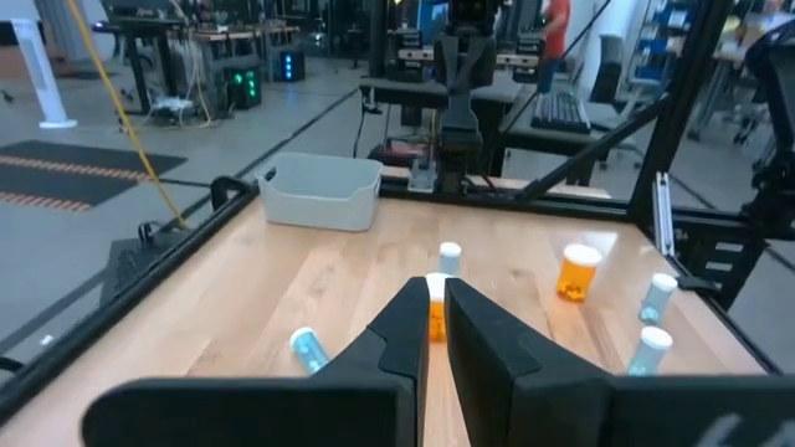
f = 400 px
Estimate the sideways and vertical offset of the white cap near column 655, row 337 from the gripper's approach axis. right by 236 mm and down by 177 mm
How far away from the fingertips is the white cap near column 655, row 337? 376 mm
